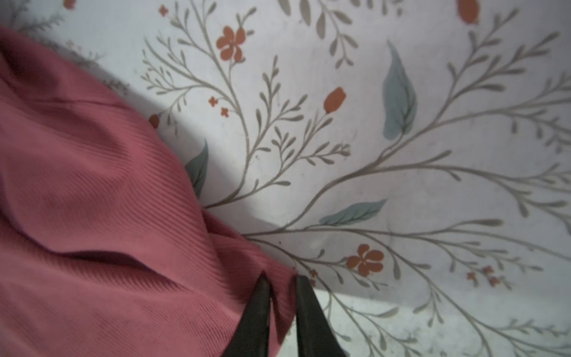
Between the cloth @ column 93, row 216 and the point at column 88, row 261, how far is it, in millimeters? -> 30 mm
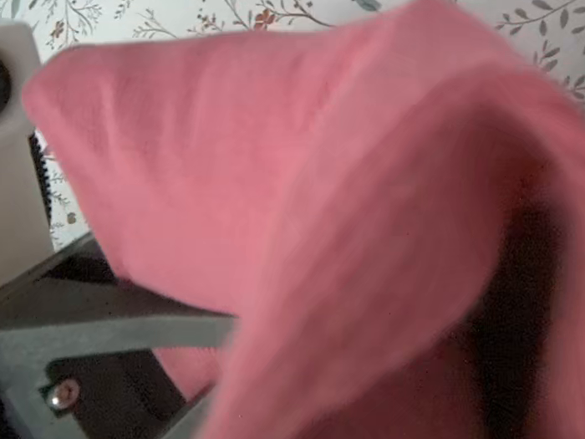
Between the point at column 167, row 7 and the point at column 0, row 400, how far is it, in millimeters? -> 298 mm
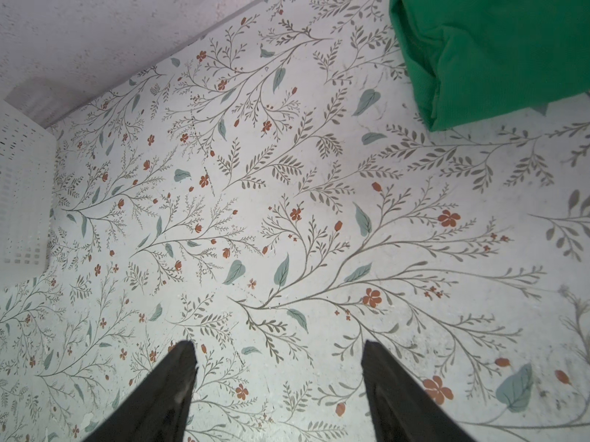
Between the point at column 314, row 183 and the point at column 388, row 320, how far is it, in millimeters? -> 141 mm
